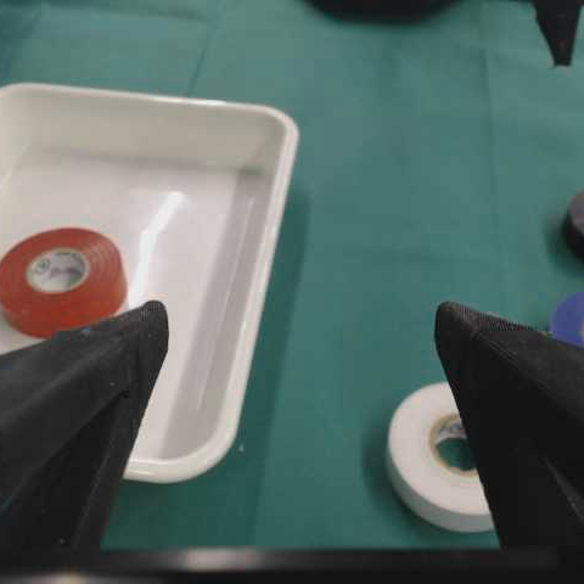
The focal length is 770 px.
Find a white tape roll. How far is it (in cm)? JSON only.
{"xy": [445, 493], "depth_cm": 36.9}
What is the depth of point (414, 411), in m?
0.400
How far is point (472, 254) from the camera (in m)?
0.506
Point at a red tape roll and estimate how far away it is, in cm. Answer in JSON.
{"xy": [59, 280], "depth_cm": 45.2}
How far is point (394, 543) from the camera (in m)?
0.372
